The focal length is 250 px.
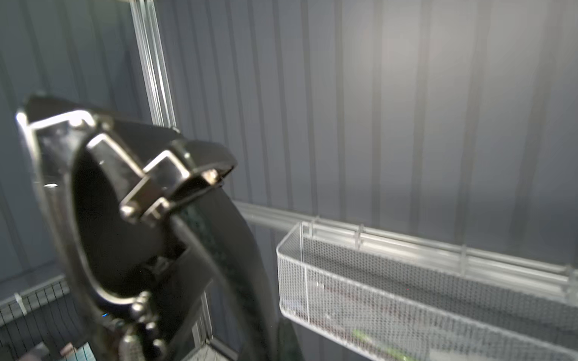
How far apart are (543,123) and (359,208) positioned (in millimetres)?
240

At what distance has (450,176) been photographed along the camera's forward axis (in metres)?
0.365

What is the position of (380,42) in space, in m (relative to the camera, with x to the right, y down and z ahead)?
(0.128, -0.182, 0.376)

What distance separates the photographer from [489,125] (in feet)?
1.086

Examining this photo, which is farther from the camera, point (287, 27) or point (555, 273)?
point (287, 27)

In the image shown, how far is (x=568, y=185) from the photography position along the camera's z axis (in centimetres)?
30.6

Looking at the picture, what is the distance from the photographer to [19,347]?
18.04 inches

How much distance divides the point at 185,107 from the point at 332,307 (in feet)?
1.818

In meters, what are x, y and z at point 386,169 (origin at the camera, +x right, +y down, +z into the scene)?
(0.151, -0.015, 0.408)

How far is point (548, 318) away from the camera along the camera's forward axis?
0.323 m

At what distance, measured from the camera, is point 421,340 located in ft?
1.094

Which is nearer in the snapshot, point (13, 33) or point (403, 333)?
point (403, 333)

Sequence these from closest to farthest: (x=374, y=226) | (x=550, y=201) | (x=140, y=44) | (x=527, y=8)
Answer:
(x=527, y=8) → (x=550, y=201) → (x=374, y=226) → (x=140, y=44)

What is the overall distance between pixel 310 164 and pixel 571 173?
0.328m

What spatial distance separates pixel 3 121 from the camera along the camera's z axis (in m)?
0.445

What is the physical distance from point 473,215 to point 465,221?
0.011 m

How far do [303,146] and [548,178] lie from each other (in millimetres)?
324

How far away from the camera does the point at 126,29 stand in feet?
2.006

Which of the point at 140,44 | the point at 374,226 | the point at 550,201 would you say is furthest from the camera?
the point at 140,44

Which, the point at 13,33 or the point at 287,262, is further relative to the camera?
the point at 13,33

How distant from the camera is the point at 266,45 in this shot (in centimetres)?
47.7

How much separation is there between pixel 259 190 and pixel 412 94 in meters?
0.338

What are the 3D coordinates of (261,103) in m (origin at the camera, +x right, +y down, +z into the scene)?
(-0.058, -0.143, 0.512)
